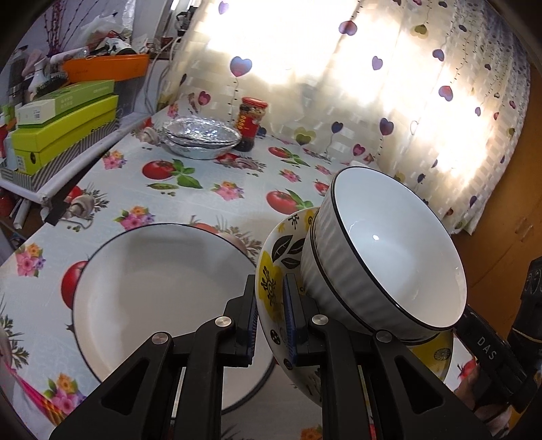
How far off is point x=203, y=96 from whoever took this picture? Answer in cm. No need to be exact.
It's roughly 53 cm from the lens.

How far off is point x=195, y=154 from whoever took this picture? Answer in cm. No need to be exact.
It's roughly 38 cm from the lens.

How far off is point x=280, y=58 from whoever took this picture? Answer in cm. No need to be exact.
It's roughly 45 cm from the lens.

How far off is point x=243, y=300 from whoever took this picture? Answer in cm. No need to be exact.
It's roughly 9 cm from the lens.

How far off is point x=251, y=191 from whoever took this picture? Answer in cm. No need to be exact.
It's roughly 38 cm from the lens.

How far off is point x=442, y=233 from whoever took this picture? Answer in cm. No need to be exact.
It's roughly 12 cm from the lens.

